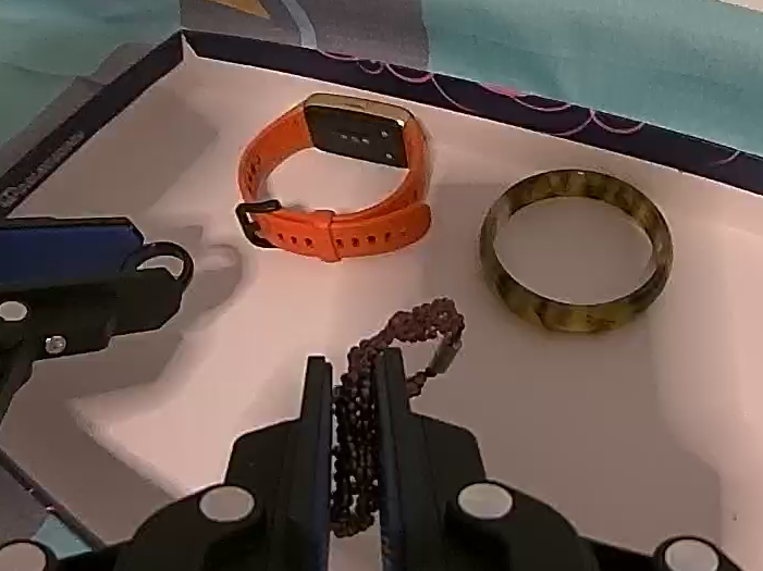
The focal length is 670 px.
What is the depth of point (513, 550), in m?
0.064
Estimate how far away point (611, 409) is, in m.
0.165
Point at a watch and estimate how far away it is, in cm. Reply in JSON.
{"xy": [364, 129], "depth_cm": 23.9}
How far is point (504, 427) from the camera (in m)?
0.168
